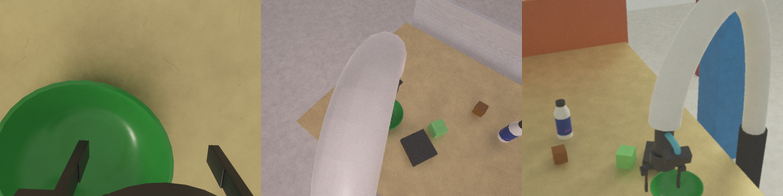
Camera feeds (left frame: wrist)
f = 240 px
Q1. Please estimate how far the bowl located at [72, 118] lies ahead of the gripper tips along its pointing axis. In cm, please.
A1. 6.1 cm

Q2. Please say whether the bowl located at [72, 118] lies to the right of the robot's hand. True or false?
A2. false

